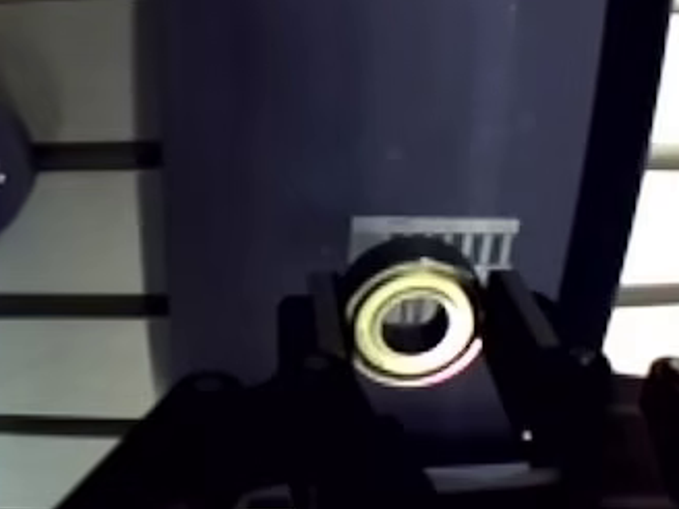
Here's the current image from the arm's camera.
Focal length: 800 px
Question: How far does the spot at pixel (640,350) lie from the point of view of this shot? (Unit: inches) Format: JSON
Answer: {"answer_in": 10.5}

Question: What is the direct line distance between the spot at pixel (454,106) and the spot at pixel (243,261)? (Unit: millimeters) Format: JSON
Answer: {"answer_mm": 74}

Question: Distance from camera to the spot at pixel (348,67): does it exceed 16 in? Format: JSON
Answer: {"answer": false}

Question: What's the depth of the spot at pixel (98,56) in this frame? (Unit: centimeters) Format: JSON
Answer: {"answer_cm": 20.2}

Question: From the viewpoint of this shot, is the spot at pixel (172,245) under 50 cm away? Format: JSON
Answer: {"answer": true}

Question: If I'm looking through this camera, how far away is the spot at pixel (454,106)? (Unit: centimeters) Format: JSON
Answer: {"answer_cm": 21.3}

